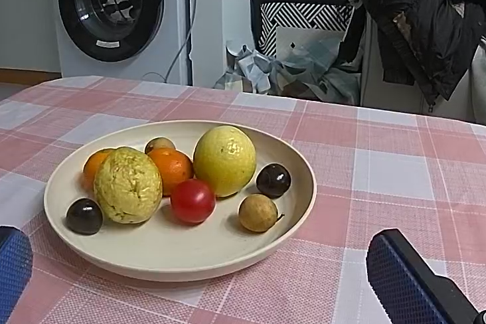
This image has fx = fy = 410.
Query: Hey, quick one: is the yellow-green fruit @ (127, 188) or the tomato @ (193, 196) the smaller object in real life?
Result: The tomato
Query: Going from the tomato @ (193, 196) to the yellow-green fruit @ (127, 188), what are the camera-frame left/right, up/down and forward/back distances? Round it.
Result: 4 centimetres to the left / 1 centimetre up / 1 centimetre back
Query: To reach the tomato @ (193, 196) in this image, which way should the plate @ (164, 250) go vertically?
Result: Up
Query: Is it left or right that the plate @ (164, 250) needs to move in order to be horizontally centred in the image?
Result: Right
